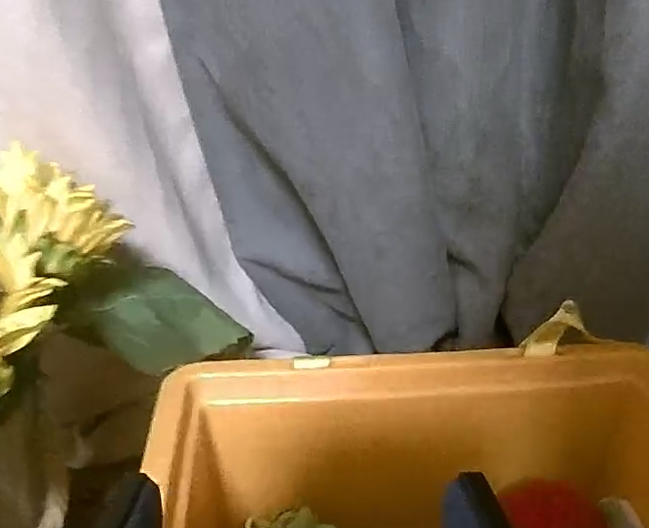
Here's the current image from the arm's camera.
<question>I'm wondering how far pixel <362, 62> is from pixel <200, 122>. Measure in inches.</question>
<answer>6.0 inches</answer>
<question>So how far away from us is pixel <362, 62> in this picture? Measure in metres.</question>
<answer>0.310 metres</answer>
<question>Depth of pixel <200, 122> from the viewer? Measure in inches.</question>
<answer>16.4 inches</answer>
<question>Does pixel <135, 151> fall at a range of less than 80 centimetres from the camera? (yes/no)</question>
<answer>yes</answer>
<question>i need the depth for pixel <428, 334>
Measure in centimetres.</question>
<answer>41.4 centimetres</answer>
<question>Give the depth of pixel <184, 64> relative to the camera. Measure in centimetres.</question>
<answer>39.5 centimetres</answer>
